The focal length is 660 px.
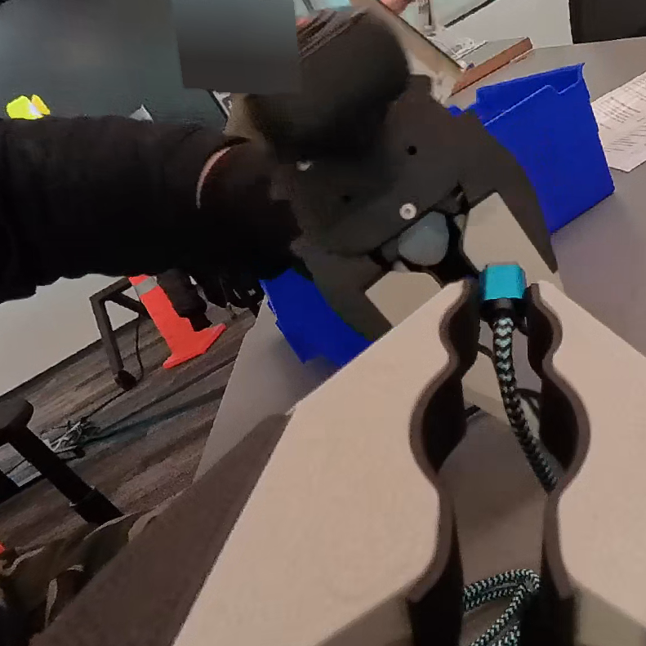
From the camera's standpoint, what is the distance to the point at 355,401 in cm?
9.8

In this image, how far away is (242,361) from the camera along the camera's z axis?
69.1 centimetres

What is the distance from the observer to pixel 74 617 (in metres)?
0.07

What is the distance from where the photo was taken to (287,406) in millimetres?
519

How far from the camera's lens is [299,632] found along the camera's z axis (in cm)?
6.7

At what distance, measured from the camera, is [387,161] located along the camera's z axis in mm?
256

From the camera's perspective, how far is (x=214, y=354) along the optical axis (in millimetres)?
3780

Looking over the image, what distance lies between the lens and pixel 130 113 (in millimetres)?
3783
